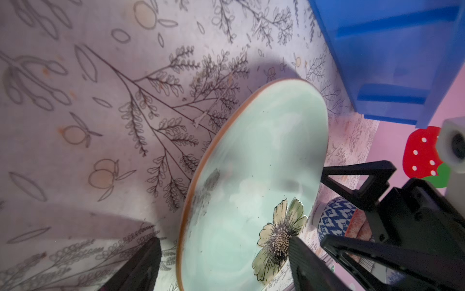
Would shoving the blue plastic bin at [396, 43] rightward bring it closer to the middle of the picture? no
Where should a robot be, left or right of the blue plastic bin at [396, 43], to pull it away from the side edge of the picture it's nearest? left
